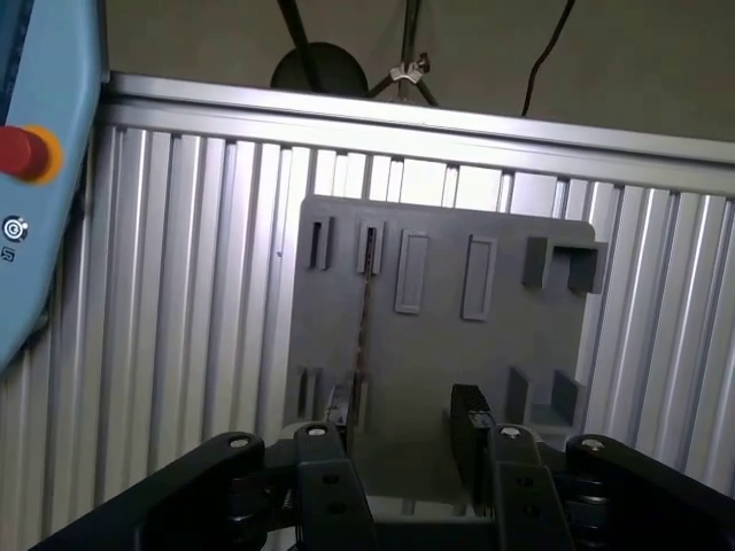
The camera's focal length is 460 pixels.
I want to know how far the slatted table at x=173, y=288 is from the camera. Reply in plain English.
The depth is 0.332 m.

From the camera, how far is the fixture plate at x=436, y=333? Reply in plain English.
The depth is 0.322 m.

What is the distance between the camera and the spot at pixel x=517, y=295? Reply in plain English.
The depth is 0.319 m.

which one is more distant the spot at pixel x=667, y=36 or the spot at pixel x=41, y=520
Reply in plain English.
the spot at pixel x=667, y=36

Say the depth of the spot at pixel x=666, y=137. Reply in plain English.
0.315 m or so.

